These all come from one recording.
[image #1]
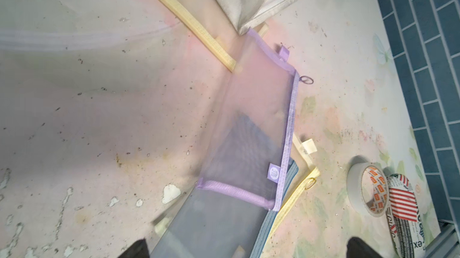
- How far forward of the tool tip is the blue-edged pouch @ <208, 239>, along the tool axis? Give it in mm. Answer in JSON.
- {"estimate_mm": 95}
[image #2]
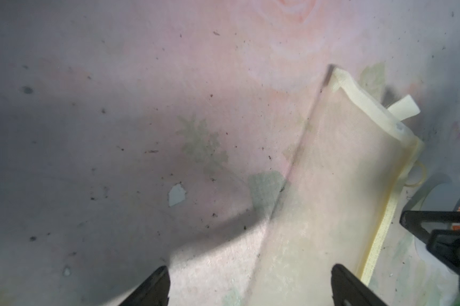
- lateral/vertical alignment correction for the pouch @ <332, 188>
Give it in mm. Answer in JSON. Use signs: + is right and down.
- {"right_mm": 67, "down_mm": -5}
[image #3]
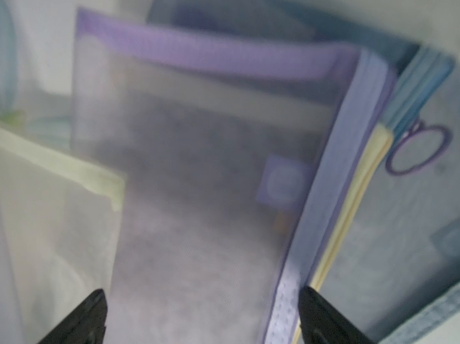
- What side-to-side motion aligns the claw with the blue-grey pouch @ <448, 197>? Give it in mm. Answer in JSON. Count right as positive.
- {"right_mm": 127}
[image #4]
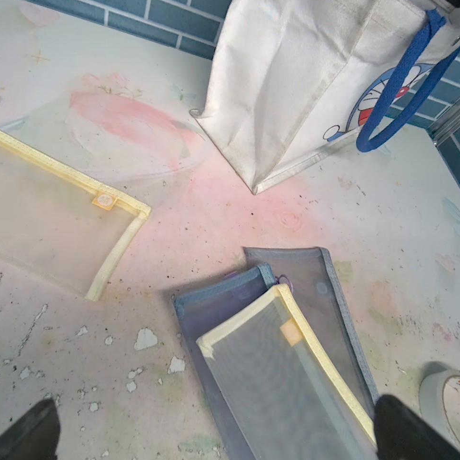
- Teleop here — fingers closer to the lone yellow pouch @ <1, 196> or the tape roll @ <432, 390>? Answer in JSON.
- {"estimate": "lone yellow pouch"}
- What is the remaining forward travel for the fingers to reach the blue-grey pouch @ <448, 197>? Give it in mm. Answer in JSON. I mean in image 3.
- {"estimate_mm": 30}
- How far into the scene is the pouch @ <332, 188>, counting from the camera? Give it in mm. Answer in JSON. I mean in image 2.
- {"estimate_mm": 148}
